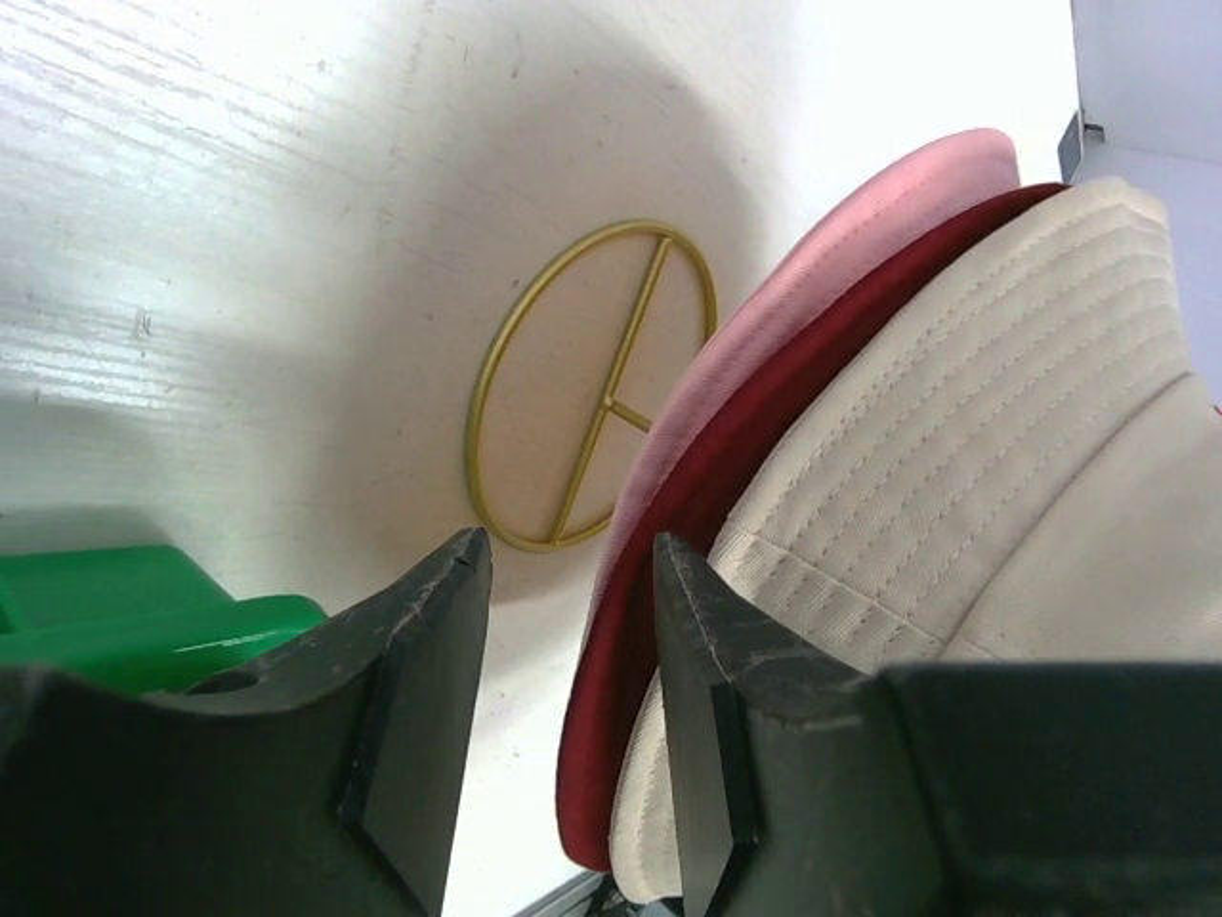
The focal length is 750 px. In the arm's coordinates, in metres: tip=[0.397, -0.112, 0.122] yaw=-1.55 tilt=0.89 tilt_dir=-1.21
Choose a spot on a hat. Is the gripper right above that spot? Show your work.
Hat: at (990, 486)
Going straight down, the gripper lands at: (296, 383)
Offset right in the image ≈ 0.065 m
Offset up in the image ≈ 0.008 m, after correcting for the viewing angle (in raw pixels, the point is below the landing spot)
Image right, in the arm's axes = (cos(yaw), sin(yaw)) = (cos(-1.55), sin(-1.55)) = (0.021, -1.000)
Image up, in the arm's axes = (-sin(yaw), cos(yaw)) = (1.000, 0.021)
Move = offset right × image right + offset up × image up = 0.065 × (0.021, -1.000) + 0.008 × (1.000, 0.021) = (0.009, -0.065) m
Goal = tip + move = (0.397, -0.112) + (0.009, -0.065) = (0.406, -0.177) m
Distance to move = √(0.009² + (-0.065)²) = 0.066 m
Lined up (within 0.02 m)? 0.066 ≥ 0.02, so no
